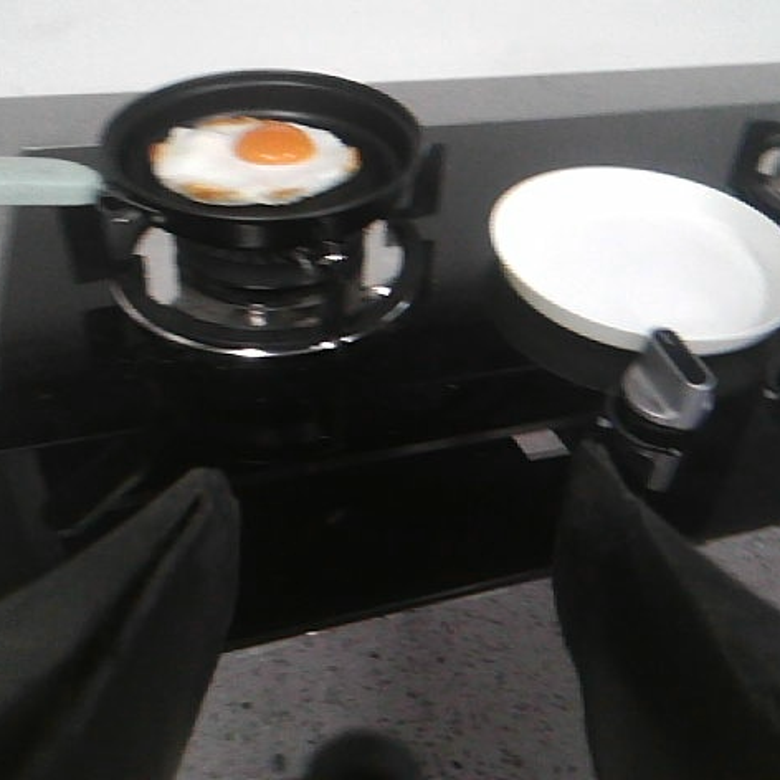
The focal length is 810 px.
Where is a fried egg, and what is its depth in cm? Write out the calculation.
Position in the image: (228, 159)
Endpoints: (151, 160), (359, 160)
Apparent span = 359 − 151 = 208 px
Actual span ≈ 10.9 cm
Depth = focal length × actual span ÷ apparent span = 810 × 10.9 ÷ 208 = 42.4 cm
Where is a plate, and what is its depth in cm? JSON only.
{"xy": [618, 252], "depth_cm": 50.7}
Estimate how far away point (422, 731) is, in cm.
28.2
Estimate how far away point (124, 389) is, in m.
0.393
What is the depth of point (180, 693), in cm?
9.7
